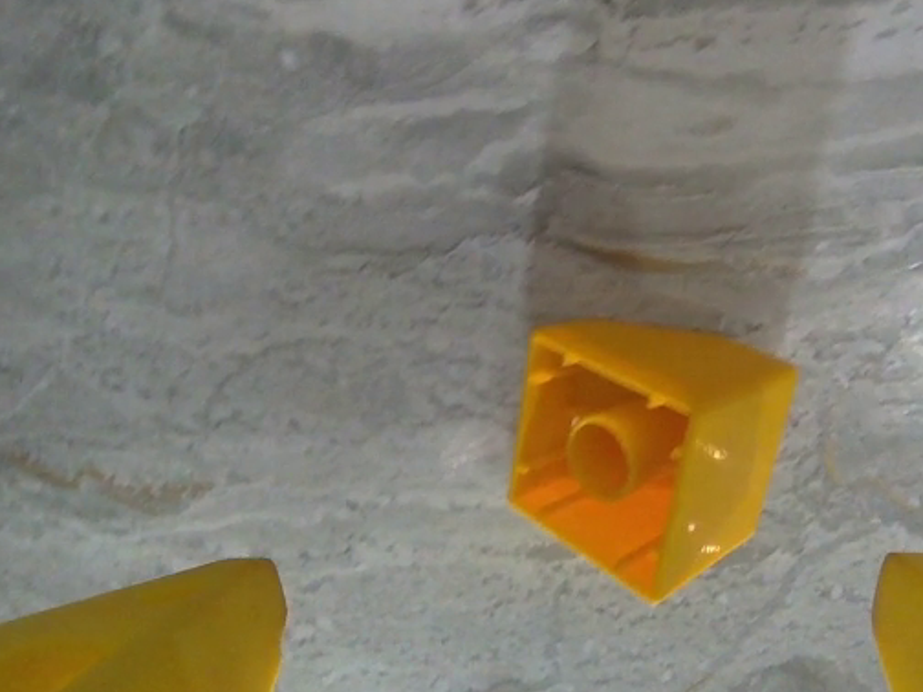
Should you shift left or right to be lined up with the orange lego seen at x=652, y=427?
right
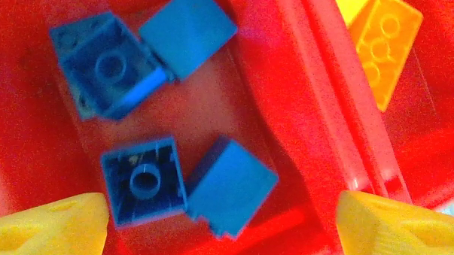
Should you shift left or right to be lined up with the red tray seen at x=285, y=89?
right
